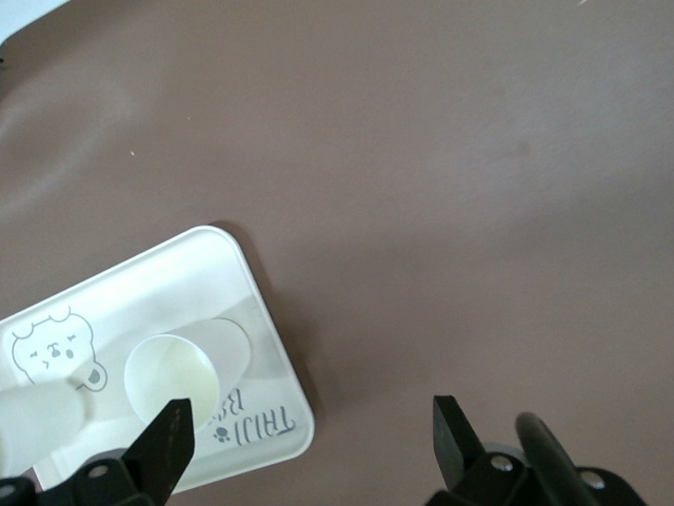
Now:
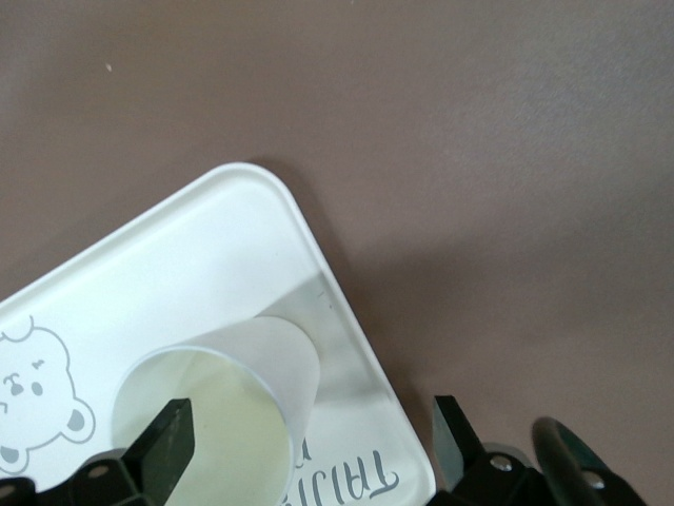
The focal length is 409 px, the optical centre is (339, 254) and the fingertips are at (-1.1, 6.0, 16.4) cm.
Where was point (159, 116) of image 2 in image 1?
[161, 187]
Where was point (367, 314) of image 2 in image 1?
[281, 322]
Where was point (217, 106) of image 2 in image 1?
[197, 186]
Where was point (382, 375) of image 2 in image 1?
[288, 361]
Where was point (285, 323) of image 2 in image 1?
[230, 323]
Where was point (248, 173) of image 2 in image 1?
[213, 232]
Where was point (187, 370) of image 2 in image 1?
[168, 348]
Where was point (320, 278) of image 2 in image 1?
[254, 298]
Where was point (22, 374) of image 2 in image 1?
[60, 344]
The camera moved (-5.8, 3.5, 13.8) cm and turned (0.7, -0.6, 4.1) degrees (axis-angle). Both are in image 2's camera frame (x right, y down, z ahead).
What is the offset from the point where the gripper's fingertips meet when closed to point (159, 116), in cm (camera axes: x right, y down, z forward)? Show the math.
In image 1: (161, 187)
Lens distortion: small
Without the rotation = (161, 187) rotated by (-0.7, 0.6, -4.1) degrees = (162, 205)
Disparity in y = 205 − 116 = 89 px
Pixels from centre = 205 − 254 = -49 px
Depth = (focal length × move down − pixels from centre × move ahead) / disparity = (409 × 3.5 − (-49) × 13.8) / 89 = (1431.5 − (-676.2)) / 89 = 2107.7 / 89 = 23.7 cm
Right of the camera = (x − centre x) × depth / focal length = (159 − 339) × 23.7 / 409 = -10.4 cm
Down from the camera = (y − centre y) × depth / focal length = (116 − 254) × 23.7 / 409 = -8.0 cm
Offset = (right, down, depth) − fingertips = (-10.4, -8.0, 23.7) − (-1.1, 6.0, 16.4) = (-9.3, -14.0, 7.3) cm
Would closing now pinch that exact spot? no
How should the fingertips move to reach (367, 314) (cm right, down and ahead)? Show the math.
In image 1: (281, 322)
Lens distortion: small
Without the rotation = (281, 322) rotated by (-0.7, 0.6, -4.1) degrees = (290, 331)
Disparity in x = 290 − 367 = -77 px
Pixels from centre = 290 − 339 = -49 px
Depth = (focal length × move right − pixels from centre × move ahead) / disparity = (409 × (-5.8) − (-49) × 13.8) / (-77) = (-2372.2 − (-676.2)) / (-77) = -1696 / (-77) = 22.0 cm
Right of the camera = (x − centre x) × depth / focal length = (367 − 339) × 22.0 / 409 = 1.5 cm
Down from the camera = (y − centre y) × depth / focal length = (314 − 254) × 22.0 / 409 = 3.2 cm
Offset = (right, down, depth) − fingertips = (1.5, 3.2, 22.0) − (-1.1, 6.0, 16.4) = (2.6, -2.8, 5.6) cm
Would closing now pinch that exact spot? no
